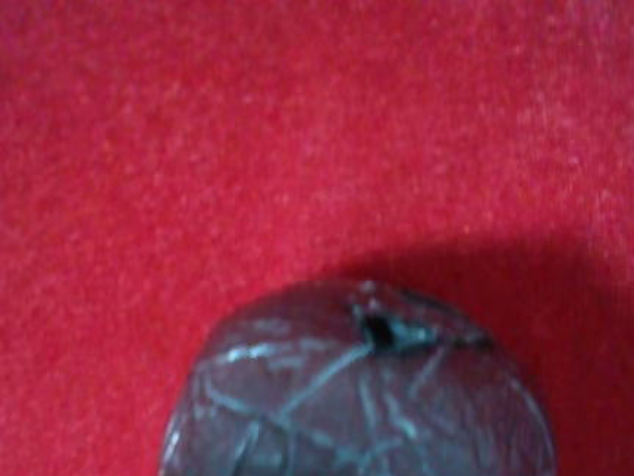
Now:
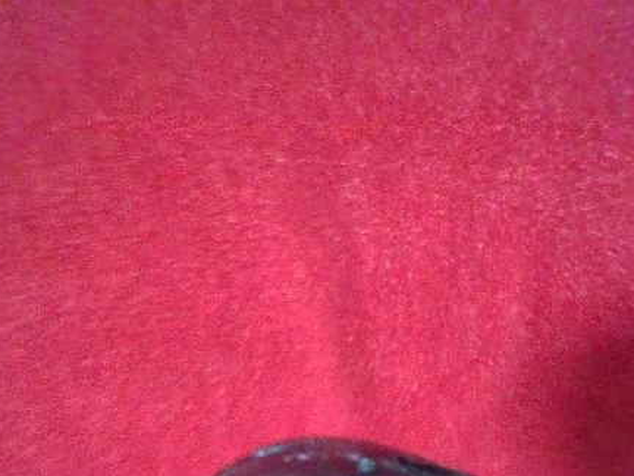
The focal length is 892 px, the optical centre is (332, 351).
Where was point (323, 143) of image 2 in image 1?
[273, 76]
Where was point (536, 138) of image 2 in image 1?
[571, 68]
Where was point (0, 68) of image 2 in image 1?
out of view
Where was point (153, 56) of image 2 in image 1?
out of view
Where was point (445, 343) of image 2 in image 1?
hidden
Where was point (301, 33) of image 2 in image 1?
out of view
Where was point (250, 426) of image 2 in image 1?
hidden
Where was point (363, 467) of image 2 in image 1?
moved
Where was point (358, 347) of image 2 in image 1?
hidden
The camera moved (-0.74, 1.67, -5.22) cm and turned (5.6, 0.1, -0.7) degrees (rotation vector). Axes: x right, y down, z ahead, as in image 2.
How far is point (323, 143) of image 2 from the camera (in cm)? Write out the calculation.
Same point in image 1: (273, 76)
Lens distortion: small
With the camera's turn undone = (273, 76) rotated by (-5.6, -0.1, 0.7) degrees = (276, 168)
Shift in x = 276 - 323 = -47 px
Pixels from centre = 276 - 332 = -56 px
Depth = (focal length * move right - pixels from centre * move ahead) / shift = (892 * (-0.74) - (-56) * (-5.22)) / (-47) = (-660.08 - 292.32) / (-47) = -952.4 / (-47) = 20.3 cm
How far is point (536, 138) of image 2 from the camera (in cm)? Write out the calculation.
Same point in image 1: (571, 68)
Lens distortion: small
With the camera's turn undone = (571, 68) rotated by (-5.6, -0.1, 0.7) degrees = (566, 164)
Shift in x = 566 - 536 = 30 px
Pixels from centre = 566 - 332 = 234 px
Depth = (focal length * move right - pixels from centre * move ahead) / shift = (892 * (-0.74) - 234 * (-5.22)) / 30 = (-660.08 - (-1221.48)) / 30 = 561.4 / 30 = 18.7 cm
